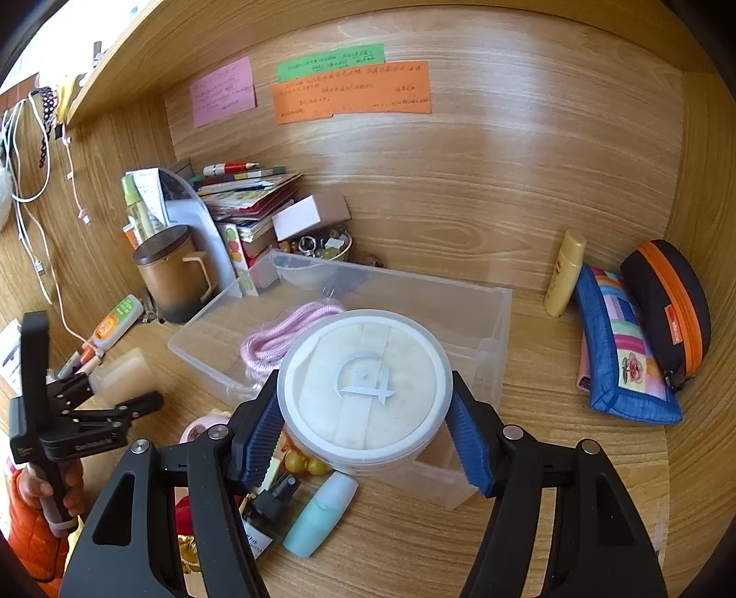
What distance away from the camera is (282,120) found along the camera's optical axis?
0.313 metres

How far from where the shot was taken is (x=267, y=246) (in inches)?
13.98

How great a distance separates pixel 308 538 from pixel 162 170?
35.2 cm

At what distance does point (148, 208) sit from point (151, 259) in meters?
0.095

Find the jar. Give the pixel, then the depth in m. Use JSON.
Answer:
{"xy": [122, 370], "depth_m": 0.179}

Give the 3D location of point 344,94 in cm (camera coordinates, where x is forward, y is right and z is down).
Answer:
(26.8, -2.2, -24.8)

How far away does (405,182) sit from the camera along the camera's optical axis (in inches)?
12.47

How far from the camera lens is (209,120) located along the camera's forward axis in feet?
1.116

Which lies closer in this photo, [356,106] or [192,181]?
[356,106]

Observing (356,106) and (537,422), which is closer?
(537,422)

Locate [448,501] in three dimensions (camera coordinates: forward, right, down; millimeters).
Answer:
(143, 54, 124)

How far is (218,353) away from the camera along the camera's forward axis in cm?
26.8

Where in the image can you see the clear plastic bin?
[465,299]

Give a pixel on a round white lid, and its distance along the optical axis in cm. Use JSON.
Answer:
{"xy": [364, 382], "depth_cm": 9.7}

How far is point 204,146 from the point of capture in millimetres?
377

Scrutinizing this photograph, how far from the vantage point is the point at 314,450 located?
0.081 meters

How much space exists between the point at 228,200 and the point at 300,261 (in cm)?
12.3

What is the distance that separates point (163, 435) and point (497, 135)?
1.520 ft

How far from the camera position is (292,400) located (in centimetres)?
9.3

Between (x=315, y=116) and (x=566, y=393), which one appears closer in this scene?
(x=566, y=393)
